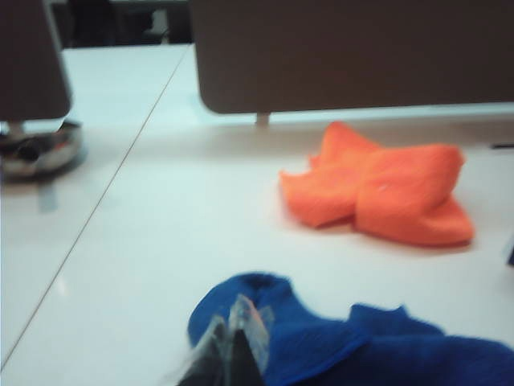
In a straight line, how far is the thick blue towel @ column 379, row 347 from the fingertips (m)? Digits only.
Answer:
0.148
